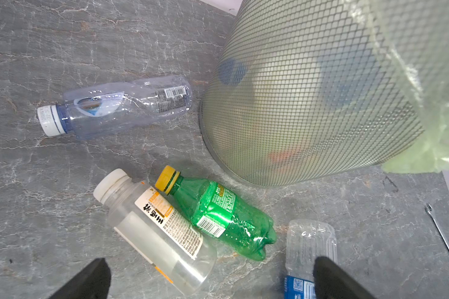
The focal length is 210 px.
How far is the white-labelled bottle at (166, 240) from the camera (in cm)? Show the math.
True size ≈ 14.7 cm
Edges: (101, 181), (207, 277)
Apparent size = √((207 - 101)² + (277 - 181)²) = 143 px
Distance = focal length × true size / apparent size = 210 × 14.7 / 143 = 21.6 cm
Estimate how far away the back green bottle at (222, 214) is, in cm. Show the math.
True size ≈ 15.1 cm
Edges: (160, 174), (267, 243)
Apparent size = √((267 - 160)² + (243 - 174)²) = 127 px
Distance = focal length × true size / apparent size = 210 × 15.1 / 127 = 25.0 cm
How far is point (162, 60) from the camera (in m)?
0.353
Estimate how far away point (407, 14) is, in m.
0.091
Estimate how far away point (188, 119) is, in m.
0.335
